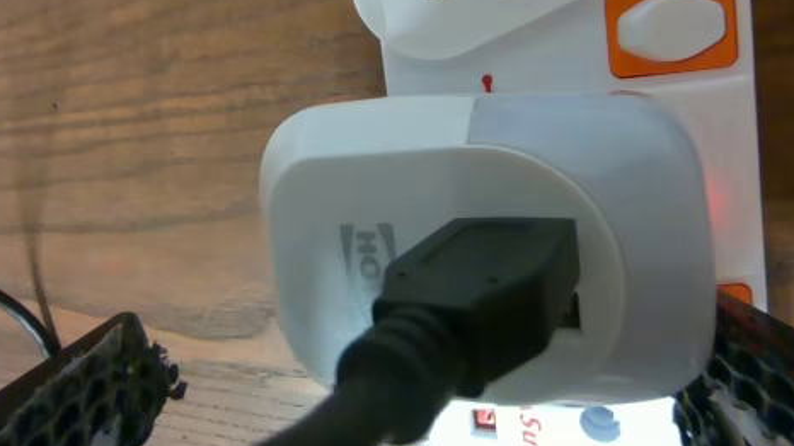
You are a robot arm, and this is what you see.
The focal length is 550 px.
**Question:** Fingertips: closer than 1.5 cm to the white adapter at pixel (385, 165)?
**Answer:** No

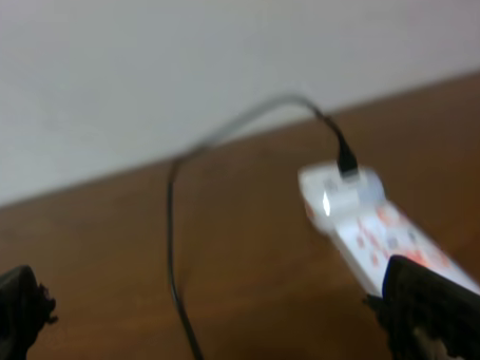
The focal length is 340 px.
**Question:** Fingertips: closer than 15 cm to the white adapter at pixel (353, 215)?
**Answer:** No

